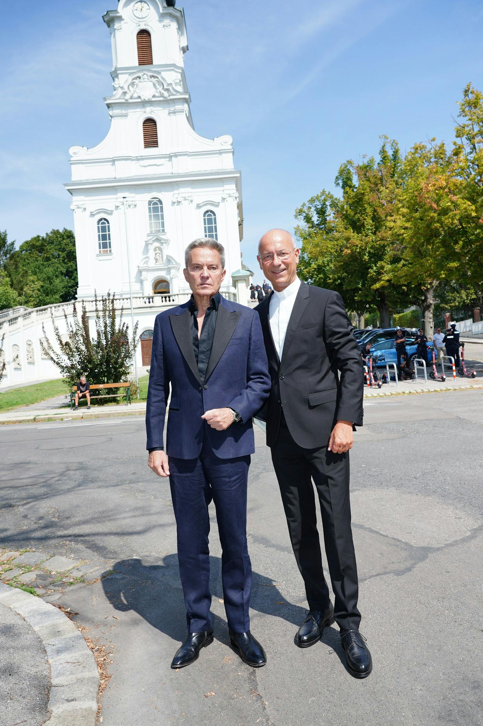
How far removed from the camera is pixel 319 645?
11.0ft

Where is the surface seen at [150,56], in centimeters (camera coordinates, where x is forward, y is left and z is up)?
(5153, 804, 2703)

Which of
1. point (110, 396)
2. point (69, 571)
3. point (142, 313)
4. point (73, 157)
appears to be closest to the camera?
point (69, 571)

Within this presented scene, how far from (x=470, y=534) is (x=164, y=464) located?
9.78 ft

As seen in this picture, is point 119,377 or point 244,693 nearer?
point 244,693

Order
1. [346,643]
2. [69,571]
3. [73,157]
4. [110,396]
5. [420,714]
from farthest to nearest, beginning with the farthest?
1. [73,157]
2. [110,396]
3. [69,571]
4. [346,643]
5. [420,714]

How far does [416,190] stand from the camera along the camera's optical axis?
69.9 feet

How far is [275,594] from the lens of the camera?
158 inches

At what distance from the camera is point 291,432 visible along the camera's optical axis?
3.33m

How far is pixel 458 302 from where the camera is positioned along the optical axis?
5056 cm

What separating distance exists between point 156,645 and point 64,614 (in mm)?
757

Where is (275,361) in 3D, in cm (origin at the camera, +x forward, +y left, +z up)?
(346, -20, 1)

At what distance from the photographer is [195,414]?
10.8ft

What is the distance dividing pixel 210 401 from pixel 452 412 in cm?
991

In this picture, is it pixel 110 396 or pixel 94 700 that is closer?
pixel 94 700

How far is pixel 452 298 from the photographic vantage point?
51.2m

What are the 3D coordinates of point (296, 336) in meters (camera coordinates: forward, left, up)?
(3.36, -0.31, 0.15)

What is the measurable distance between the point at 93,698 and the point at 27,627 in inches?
38.8

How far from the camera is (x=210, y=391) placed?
3279mm

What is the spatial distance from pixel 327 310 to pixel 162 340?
972 mm

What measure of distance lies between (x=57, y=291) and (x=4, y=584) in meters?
66.0

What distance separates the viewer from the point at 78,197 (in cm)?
5038

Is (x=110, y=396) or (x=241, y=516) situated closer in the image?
(x=241, y=516)
